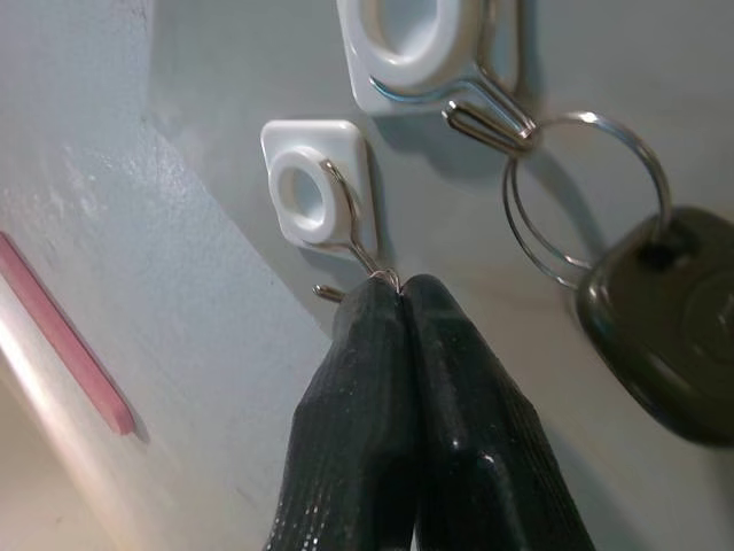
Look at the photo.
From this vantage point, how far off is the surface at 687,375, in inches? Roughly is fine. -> about 3 in
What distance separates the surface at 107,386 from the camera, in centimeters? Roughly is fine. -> about 47 cm
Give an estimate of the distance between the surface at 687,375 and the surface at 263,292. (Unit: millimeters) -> about 155 mm
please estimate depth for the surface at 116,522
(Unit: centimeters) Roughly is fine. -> about 89 cm
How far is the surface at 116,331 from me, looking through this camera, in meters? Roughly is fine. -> about 0.38 m
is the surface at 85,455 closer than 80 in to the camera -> yes
